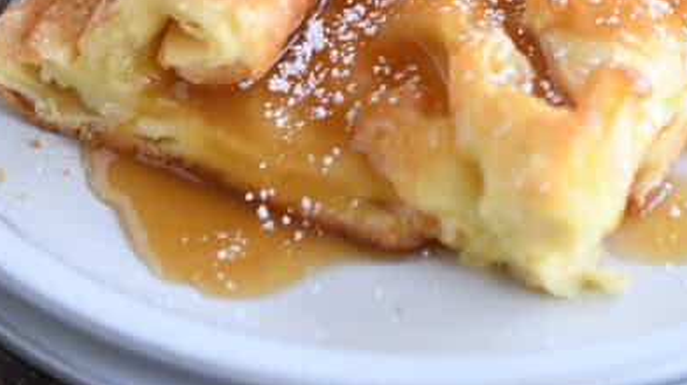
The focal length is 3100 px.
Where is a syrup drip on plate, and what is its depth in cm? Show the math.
Position in the image: (211, 231)
Edge pixels: (88, 179), (372, 256)
Size in pixels = sqrt((372 - 88)^2 + (256 - 179)^2) = 294 px
Physical size: about 3.7 cm
Depth = focal length * physical size / size in pixels = 3100 * 3.7 / 294 = 39.0 cm
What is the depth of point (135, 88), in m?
0.399
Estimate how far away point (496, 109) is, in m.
0.381
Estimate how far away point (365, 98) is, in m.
0.394
